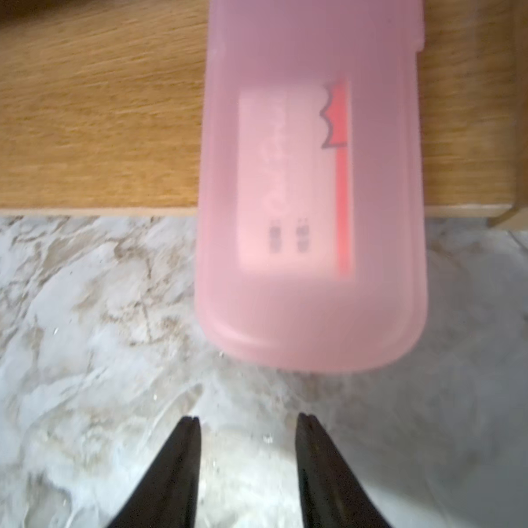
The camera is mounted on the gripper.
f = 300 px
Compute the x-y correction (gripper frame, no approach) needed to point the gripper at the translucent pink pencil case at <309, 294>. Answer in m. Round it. right: 0.02 metres, up: 0.04 metres
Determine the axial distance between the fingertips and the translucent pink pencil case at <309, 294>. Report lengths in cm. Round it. roughly 2 centimetres
